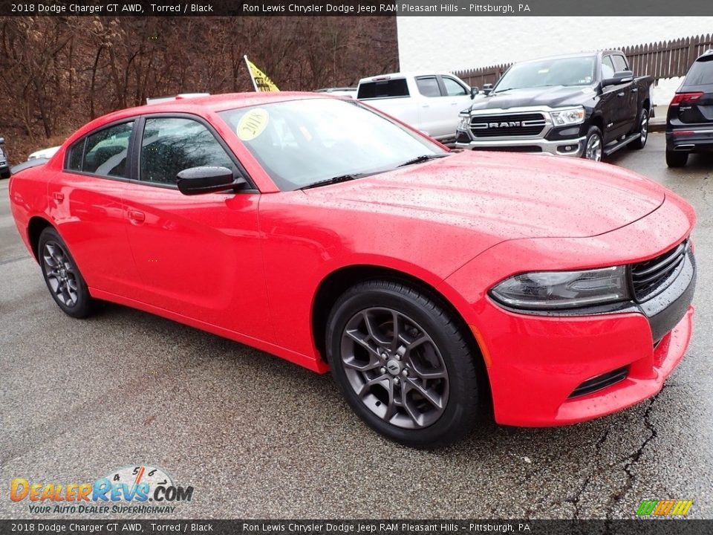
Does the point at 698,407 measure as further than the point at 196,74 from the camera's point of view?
No

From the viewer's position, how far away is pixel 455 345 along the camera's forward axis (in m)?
2.19

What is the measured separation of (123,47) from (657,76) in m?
20.3

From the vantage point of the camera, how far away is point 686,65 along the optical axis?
55.5ft

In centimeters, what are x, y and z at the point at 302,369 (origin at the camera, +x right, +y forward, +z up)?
(-32, 336, -61)

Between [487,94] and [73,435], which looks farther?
[487,94]

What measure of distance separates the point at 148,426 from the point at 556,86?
306 inches

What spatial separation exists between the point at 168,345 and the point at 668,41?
19.6 meters

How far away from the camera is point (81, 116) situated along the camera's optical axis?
23578mm

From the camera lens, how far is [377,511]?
7.16ft

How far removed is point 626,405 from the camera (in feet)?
6.98

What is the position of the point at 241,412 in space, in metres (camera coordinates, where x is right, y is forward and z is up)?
(-0.60, 2.94, -0.76)

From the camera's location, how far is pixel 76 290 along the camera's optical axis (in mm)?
4367

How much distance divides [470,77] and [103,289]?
73.0 ft

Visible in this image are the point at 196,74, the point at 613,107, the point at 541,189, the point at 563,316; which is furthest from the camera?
the point at 196,74

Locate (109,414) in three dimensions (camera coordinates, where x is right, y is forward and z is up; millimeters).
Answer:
(-1334, 3033, -793)

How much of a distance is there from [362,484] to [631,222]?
155 cm

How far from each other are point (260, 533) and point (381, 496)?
0.49 m

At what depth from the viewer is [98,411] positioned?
308 cm

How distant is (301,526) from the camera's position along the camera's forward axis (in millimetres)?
2146

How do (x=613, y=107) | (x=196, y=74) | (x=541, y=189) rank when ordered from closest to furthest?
(x=541, y=189), (x=613, y=107), (x=196, y=74)

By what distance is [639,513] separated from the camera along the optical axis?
2.05 m

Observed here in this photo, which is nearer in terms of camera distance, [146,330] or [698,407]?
[698,407]
